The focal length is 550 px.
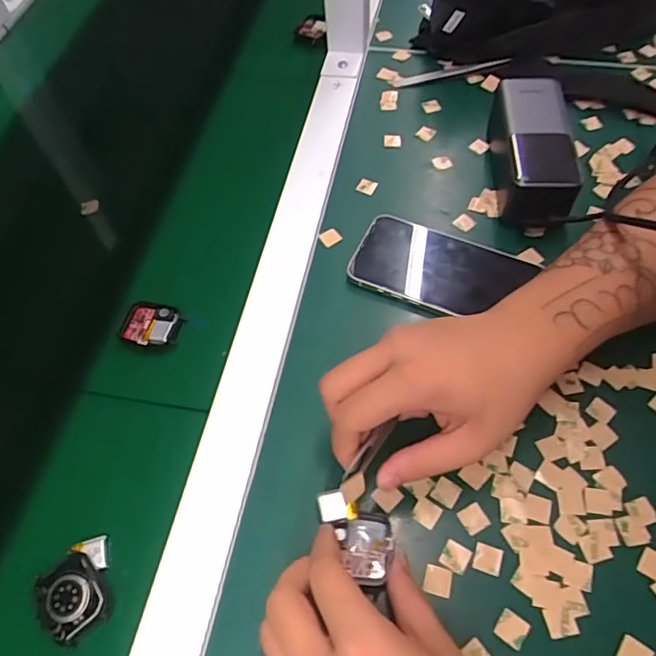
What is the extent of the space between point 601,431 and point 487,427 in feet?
0.37

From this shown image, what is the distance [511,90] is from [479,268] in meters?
0.17

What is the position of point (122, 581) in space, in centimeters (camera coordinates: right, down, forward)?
(-13.4, 16.6, 36.1)

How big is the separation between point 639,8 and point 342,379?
508 millimetres

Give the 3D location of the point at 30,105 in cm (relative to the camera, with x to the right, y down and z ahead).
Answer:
(-42.4, -31.7, 78.6)

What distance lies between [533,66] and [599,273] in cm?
33.3

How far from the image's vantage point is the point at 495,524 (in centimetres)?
33.9

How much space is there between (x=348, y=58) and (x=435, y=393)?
0.45 meters

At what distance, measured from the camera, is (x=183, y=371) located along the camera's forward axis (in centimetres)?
41.2

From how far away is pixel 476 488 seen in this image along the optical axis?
352mm

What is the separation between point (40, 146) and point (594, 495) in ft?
2.83

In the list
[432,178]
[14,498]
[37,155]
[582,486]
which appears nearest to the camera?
[582,486]

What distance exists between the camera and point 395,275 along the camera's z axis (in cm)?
43.0

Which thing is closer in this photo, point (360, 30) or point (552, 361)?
point (552, 361)

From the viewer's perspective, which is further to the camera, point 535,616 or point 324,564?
point 535,616

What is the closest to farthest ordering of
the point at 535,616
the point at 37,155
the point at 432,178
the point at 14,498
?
the point at 535,616 < the point at 432,178 < the point at 37,155 < the point at 14,498

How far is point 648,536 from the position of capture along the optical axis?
331mm

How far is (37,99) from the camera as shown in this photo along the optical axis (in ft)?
2.58

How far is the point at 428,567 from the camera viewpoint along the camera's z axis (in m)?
0.33

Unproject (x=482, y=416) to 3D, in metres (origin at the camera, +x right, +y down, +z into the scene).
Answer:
(0.083, 0.048, 0.299)

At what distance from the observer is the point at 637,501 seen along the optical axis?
343mm

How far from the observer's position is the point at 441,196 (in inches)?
19.14
